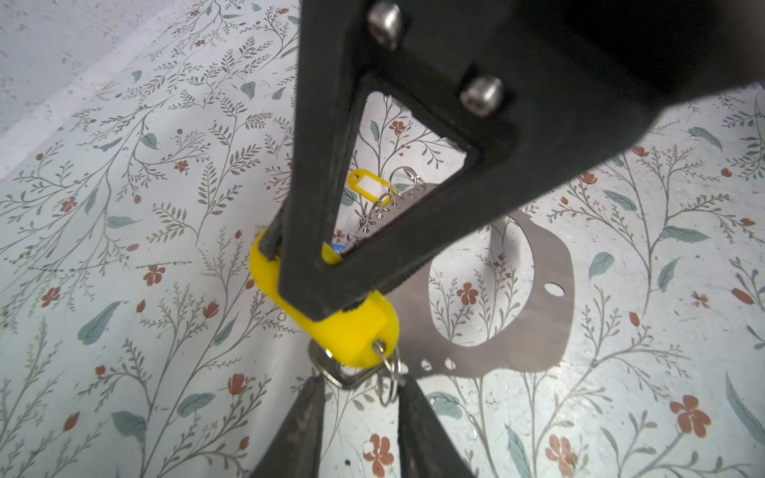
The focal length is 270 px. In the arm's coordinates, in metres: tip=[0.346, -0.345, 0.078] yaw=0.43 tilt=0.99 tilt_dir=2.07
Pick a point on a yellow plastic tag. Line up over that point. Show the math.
Yellow plastic tag: at (346, 332)
Spot straight below the gripper: (370, 394)
Error right in the picture ≈ 0.000 m
Error up in the picture ≈ 0.012 m
Picture right, in the arm's axes = (cos(yaw), sin(yaw)) = (cos(0.43), sin(0.43)) = (0.909, 0.417)
Picture up, in the arm's axes = (-sin(yaw), cos(yaw)) = (-0.417, 0.909)
Move = error right * picture right + error up * picture up = 0.000 * (0.909, 0.417) + 0.012 * (-0.417, 0.909) = (-0.005, 0.011) m
Target = tip + move = (0.346, -0.345) + (-0.005, 0.011) = (0.341, -0.334) m
Distance to move = sqrt((-0.005)^2 + 0.011^2) = 0.012 m
Lined up already (within 0.02 m)? 0.012 < 0.02, so yes
